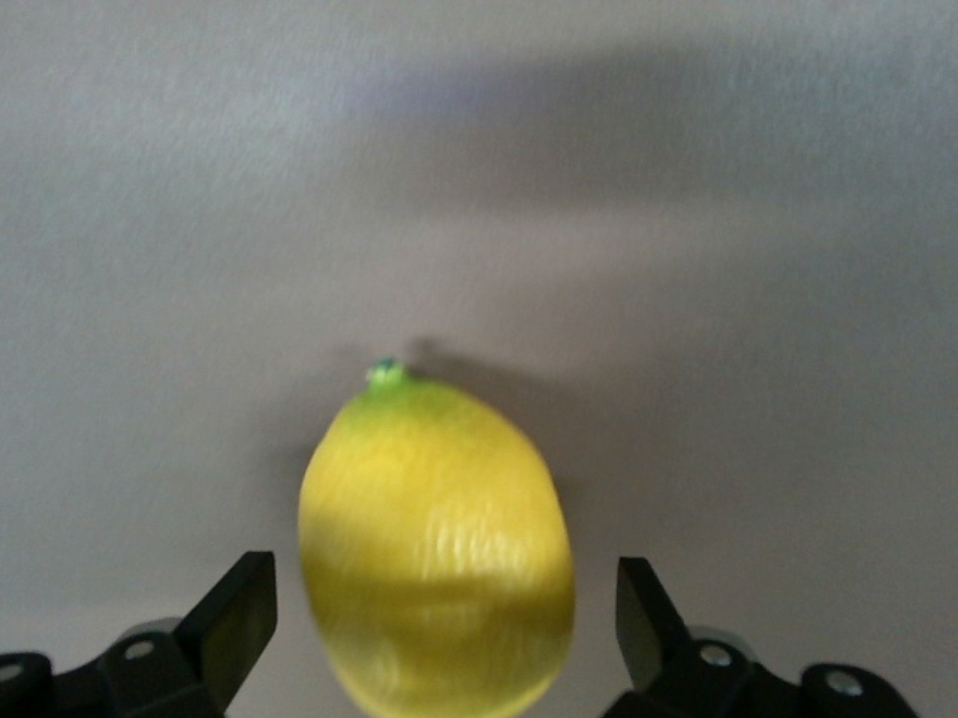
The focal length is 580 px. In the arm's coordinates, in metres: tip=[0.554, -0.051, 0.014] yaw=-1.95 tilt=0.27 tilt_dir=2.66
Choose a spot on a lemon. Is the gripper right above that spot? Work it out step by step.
Lemon: at (434, 546)
Where the gripper would land: (450, 561)
Error right in the picture ≈ 0.002 m
Error up in the picture ≈ 0.038 m
Picture right, in the arm's axes = (cos(yaw), sin(yaw)) = (cos(-1.95), sin(-1.95)) = (-0.370, -0.929)
Picture up, in the arm's axes = (-sin(yaw), cos(yaw)) = (0.929, -0.370)
Move = error right × picture right + error up × picture up = 0.002 × (-0.370, -0.929) + 0.038 × (0.929, -0.370) = (0.035, -0.016) m
New position = tip + move = (0.554, -0.051) + (0.035, -0.016) = (0.589, -0.067) m
Length of the move = √(0.035² + (-0.016)²) = 0.038 m
Lined up (within 0.02 m)? 0.038 ≥ 0.02, so no
